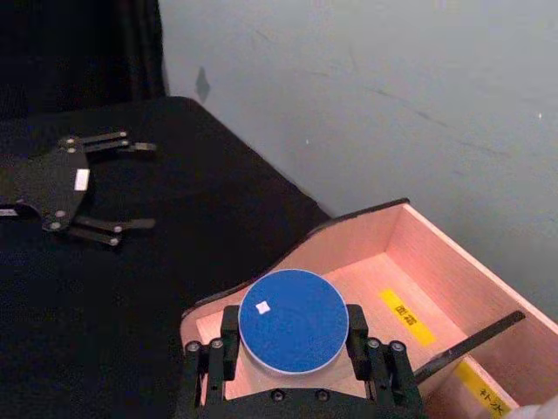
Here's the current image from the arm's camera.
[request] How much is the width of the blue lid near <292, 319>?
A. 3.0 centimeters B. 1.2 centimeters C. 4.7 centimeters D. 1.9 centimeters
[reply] C.
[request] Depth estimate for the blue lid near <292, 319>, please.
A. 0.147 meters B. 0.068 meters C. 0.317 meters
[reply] A.
